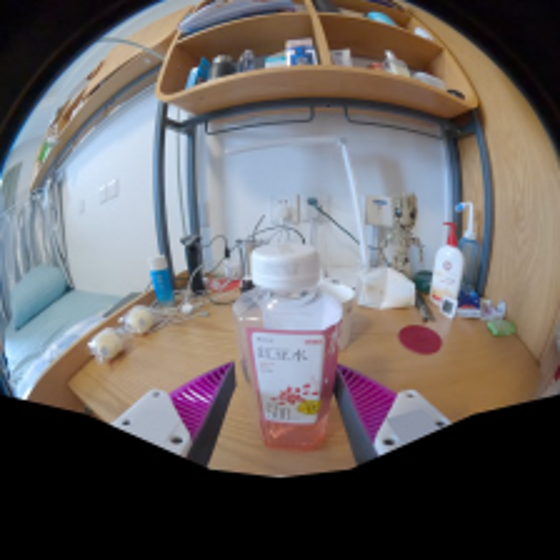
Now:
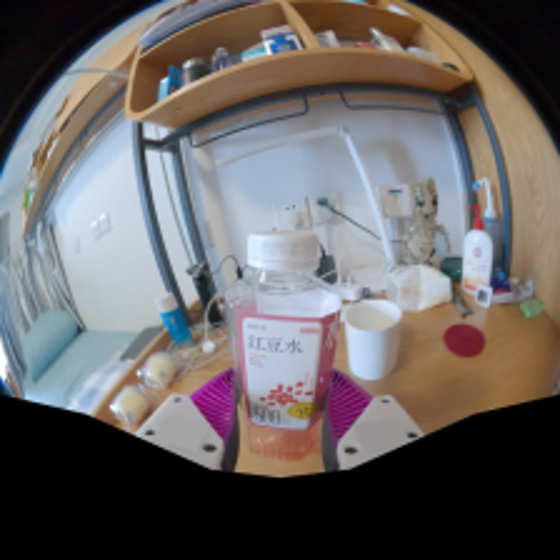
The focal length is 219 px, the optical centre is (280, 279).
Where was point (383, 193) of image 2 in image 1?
[368, 203]
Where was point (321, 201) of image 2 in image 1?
[310, 200]
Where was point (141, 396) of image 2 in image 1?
[118, 336]
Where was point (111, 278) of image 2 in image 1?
[108, 241]
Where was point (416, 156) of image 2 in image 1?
[407, 174]
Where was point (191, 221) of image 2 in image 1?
[192, 199]
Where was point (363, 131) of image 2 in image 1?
[362, 144]
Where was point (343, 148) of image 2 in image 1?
[340, 157]
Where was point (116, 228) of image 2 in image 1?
[122, 195]
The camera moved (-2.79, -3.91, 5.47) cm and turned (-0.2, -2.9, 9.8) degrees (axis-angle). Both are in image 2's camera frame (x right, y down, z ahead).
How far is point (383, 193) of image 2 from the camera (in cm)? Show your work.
In image 1: (368, 203)
Lens distortion: too large to triangulate
Depth by eye ≈ 45.9 cm
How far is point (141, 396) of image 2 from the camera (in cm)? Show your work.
In image 1: (118, 336)
Lens distortion: too large to triangulate
Depth by eye ≈ 25.8 cm
